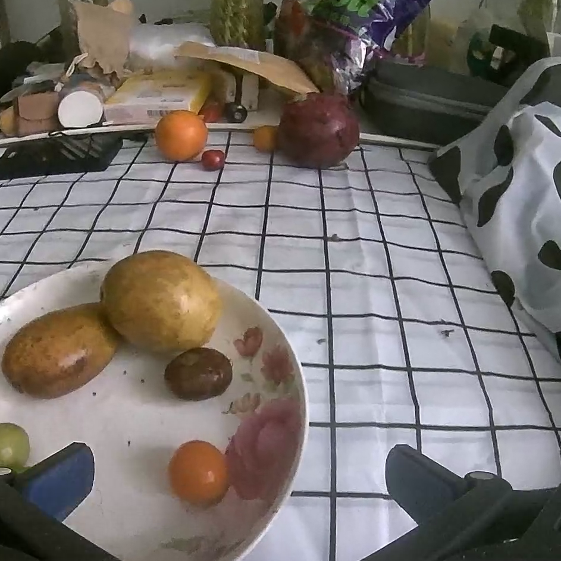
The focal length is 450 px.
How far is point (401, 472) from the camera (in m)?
0.114
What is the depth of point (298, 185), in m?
0.382
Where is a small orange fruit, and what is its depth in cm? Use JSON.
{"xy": [198, 472], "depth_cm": 18.6}
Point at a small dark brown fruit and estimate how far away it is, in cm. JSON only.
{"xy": [198, 372], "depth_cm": 22.0}
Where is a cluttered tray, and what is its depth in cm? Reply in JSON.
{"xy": [21, 137], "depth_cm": 45.2}
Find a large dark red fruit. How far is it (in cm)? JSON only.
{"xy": [319, 131], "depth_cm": 36.3}
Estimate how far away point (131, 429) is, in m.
0.223
